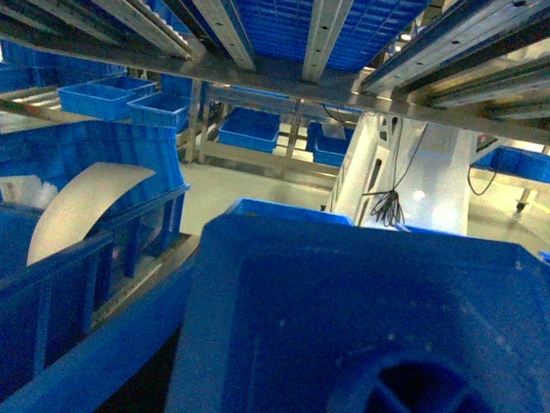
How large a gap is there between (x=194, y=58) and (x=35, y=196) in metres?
0.48

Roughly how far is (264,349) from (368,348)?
0.91 inches

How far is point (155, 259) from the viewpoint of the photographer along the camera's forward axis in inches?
33.46

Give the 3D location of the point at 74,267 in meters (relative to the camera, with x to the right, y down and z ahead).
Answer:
(-0.275, 0.069, 0.449)

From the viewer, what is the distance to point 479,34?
35.1cm

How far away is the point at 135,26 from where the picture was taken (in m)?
0.62

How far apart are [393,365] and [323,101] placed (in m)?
0.84

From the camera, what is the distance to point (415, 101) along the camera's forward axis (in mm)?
835

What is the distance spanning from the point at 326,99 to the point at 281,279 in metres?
0.81

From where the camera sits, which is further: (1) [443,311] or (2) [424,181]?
(2) [424,181]

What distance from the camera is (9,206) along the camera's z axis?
0.55 meters

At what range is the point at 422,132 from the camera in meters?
1.16

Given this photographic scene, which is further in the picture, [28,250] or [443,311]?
[28,250]

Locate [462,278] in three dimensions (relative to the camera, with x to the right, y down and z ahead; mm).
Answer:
(47, 17, 91)

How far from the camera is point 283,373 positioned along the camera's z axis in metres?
0.07

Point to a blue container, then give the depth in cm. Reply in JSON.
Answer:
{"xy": [284, 301], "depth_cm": 8.1}

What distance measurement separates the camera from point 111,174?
1.758 feet

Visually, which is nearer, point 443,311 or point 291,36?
point 443,311
